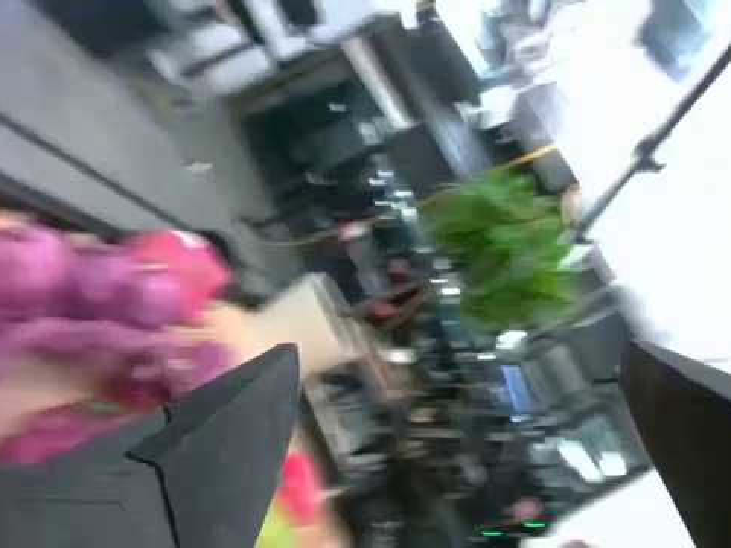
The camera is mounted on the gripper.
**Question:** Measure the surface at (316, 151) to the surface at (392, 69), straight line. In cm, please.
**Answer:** Just about 98.7 centimetres.

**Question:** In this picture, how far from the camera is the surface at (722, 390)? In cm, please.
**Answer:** It's 7.3 centimetres away.

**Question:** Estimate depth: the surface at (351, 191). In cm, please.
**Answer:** Approximately 447.7 centimetres.

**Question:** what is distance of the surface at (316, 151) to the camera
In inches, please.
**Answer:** Roughly 179.0 inches.

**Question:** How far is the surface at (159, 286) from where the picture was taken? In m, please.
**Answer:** Approximately 0.379 metres.

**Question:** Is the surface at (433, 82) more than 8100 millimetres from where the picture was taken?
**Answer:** no

